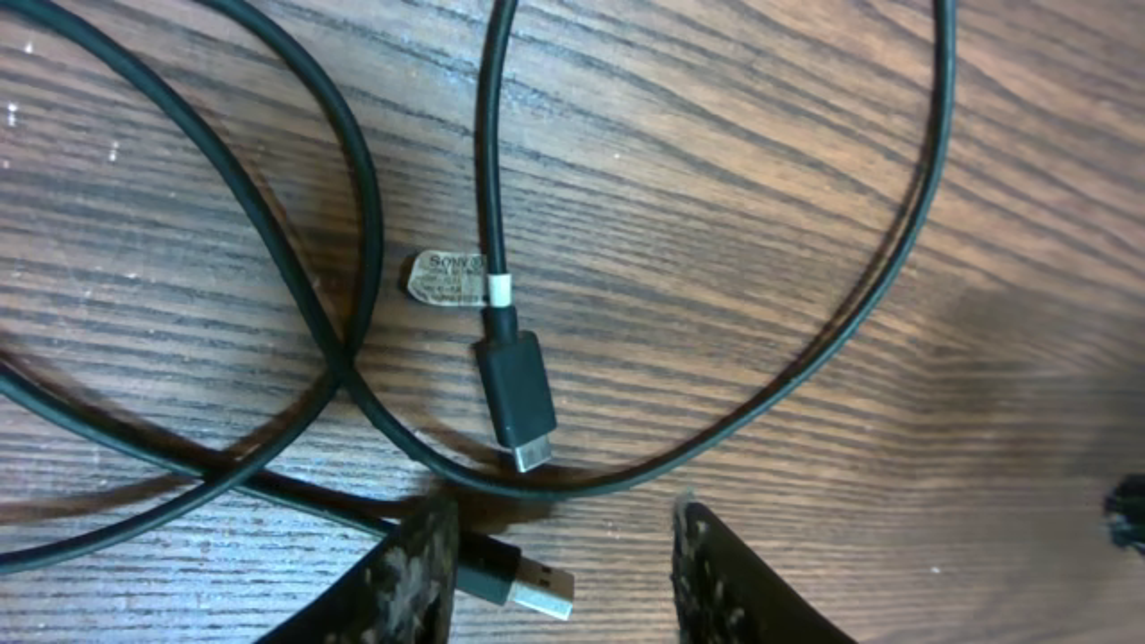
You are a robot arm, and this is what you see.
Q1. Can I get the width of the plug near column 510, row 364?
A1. ~1.2 cm.

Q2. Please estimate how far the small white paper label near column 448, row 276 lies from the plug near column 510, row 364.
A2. ~2.0 cm.

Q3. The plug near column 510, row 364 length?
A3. ~3.3 cm.

